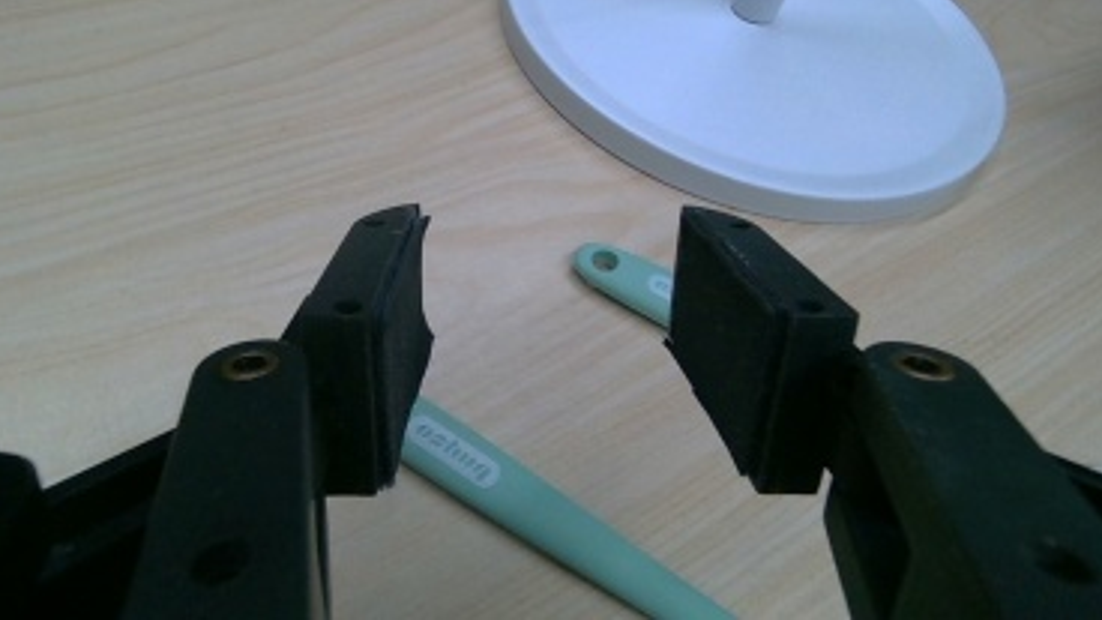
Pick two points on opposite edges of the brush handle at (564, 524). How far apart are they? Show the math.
Physical size ≈ 1.2 cm
Endpoints: (546, 552), (576, 508)
Apparent size = √((576 − 546)² + (552 − 508)²) = 53 px
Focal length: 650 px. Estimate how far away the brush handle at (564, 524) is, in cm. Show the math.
Depth = focal length × physical size / apparent size = 650 × 1.2 / 53 = 14.7 cm
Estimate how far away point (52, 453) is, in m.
0.147
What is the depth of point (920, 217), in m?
0.230
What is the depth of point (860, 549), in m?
0.070
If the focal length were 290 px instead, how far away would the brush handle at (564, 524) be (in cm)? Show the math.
Depth = focal length × physical size / apparent size = 290 × 1.2 / 53 = 6.6 cm
